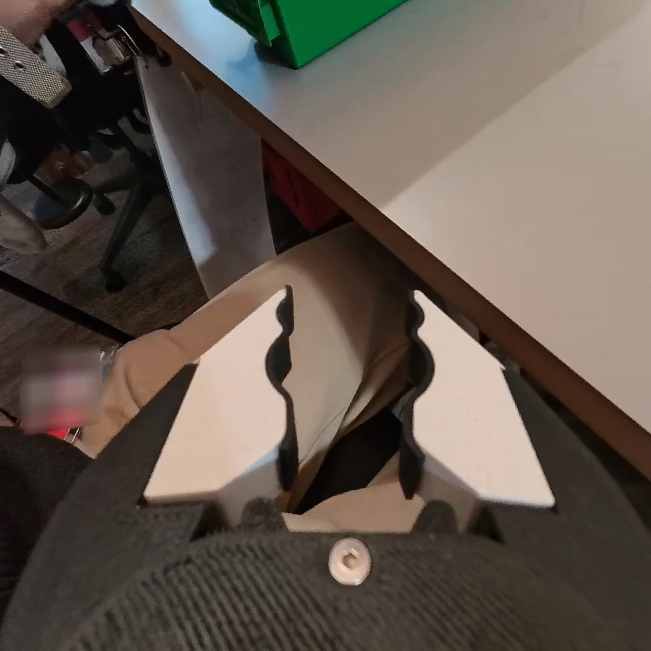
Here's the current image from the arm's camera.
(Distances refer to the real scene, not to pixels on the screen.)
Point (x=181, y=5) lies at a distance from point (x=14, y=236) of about 89.8 centimetres.
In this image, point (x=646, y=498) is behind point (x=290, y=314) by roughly 3.9 centimetres.
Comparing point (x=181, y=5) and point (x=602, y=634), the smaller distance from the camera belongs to point (x=602, y=634).
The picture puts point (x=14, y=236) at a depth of 97.0 centimetres.
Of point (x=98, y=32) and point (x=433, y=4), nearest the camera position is point (x=433, y=4).
